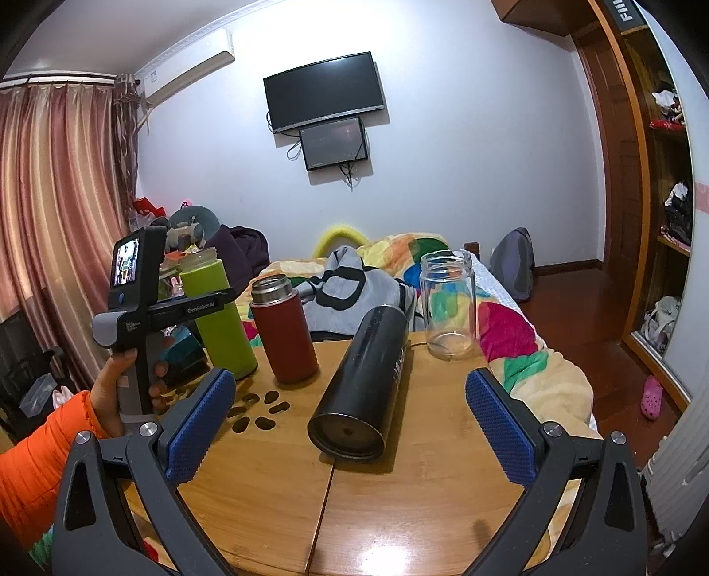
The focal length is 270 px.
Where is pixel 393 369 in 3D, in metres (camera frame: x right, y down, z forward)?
(0.043, 0.070, 0.251)

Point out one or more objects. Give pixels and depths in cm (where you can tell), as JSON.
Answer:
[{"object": "tabletop", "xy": [399, 510], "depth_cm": 15.1}, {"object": "glass jar", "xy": [448, 306]}, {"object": "upright green cup", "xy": [228, 341], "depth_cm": 33.9}, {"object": "red flask", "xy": [286, 328], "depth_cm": 30.5}, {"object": "black flask", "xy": [364, 390], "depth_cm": 21.0}]

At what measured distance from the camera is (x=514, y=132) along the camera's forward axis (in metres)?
1.391

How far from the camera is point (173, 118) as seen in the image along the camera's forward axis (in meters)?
1.559

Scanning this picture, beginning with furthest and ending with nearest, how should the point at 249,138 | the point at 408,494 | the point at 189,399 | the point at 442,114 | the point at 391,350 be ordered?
the point at 249,138, the point at 442,114, the point at 391,350, the point at 408,494, the point at 189,399

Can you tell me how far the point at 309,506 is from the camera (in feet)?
0.533

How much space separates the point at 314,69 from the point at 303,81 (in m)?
0.116

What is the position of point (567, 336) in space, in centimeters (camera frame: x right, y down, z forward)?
(119.3, 22.5, 112.6)

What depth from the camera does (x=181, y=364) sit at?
1.154 ft

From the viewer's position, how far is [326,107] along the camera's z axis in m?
1.442

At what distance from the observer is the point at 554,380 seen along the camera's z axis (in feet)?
1.083

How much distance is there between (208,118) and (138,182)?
916 mm

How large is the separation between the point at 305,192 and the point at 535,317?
167.8 cm

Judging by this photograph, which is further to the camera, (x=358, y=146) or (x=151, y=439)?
(x=358, y=146)

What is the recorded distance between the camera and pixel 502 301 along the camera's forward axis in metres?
0.717

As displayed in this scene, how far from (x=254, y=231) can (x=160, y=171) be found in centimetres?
149.9

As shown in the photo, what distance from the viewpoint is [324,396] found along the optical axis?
0.708ft

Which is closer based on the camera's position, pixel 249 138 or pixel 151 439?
pixel 151 439
